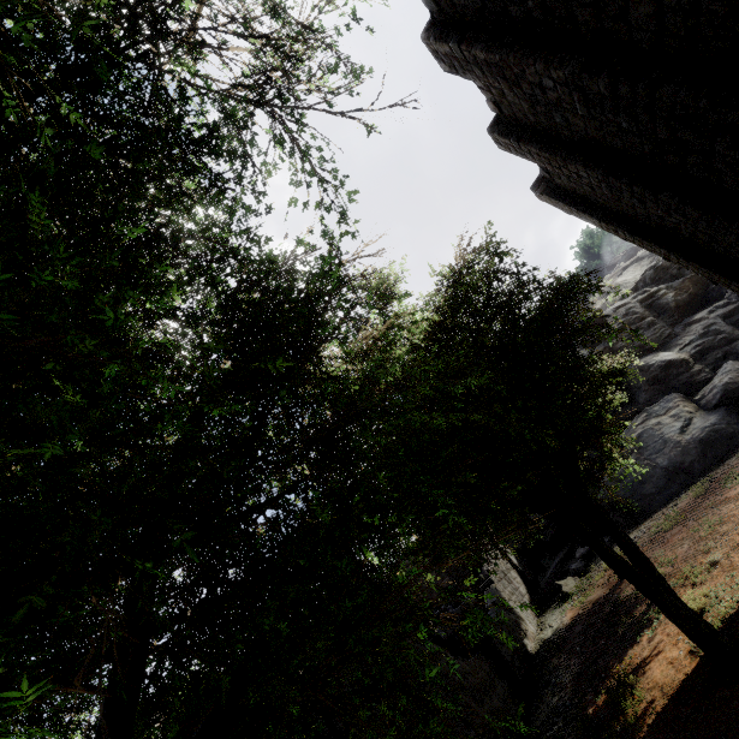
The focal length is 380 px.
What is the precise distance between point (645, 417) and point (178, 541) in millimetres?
25570

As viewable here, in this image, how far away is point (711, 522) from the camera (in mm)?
13038

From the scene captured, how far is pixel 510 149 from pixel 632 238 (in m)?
5.82

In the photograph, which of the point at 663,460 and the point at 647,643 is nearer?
the point at 647,643

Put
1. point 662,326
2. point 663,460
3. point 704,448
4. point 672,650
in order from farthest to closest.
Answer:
point 662,326 > point 663,460 > point 704,448 > point 672,650

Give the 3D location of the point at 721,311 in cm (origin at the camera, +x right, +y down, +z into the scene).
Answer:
(2071, -342, 2266)

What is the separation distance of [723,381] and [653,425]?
3.75 meters

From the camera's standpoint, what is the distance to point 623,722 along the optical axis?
8.66m

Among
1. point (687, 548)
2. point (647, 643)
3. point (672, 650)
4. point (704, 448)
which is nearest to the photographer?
point (672, 650)

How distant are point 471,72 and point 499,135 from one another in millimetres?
3459

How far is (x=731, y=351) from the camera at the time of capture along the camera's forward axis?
21027 mm

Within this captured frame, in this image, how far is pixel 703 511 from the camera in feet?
47.0

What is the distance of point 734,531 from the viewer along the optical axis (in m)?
11.4

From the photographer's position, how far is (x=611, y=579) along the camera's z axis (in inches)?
629

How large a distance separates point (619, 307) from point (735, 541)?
20148 mm

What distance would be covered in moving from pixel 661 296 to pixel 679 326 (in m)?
2.56

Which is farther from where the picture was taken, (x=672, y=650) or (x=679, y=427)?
(x=679, y=427)

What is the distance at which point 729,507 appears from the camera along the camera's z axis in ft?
42.2

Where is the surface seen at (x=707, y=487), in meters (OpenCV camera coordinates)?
(13.68, 4.76, 15.69)

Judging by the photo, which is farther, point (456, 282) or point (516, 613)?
point (516, 613)

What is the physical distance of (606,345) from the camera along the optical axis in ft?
83.2

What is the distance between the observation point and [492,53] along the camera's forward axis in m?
7.85

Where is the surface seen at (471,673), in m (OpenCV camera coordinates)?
(3.21, 9.57, 12.24)
